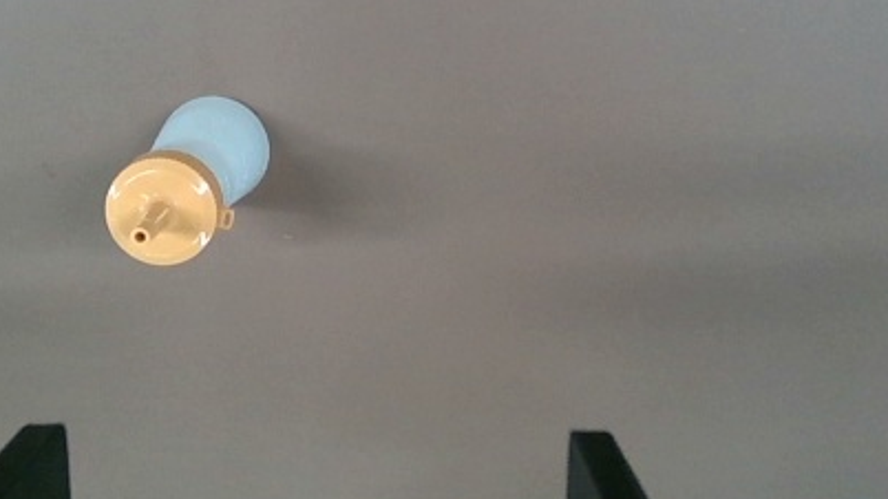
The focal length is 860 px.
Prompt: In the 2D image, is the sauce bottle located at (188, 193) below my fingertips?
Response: No.

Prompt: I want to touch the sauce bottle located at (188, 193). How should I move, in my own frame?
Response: 76 mm to the left, 7 mm up and 238 mm forward, gripper frame.

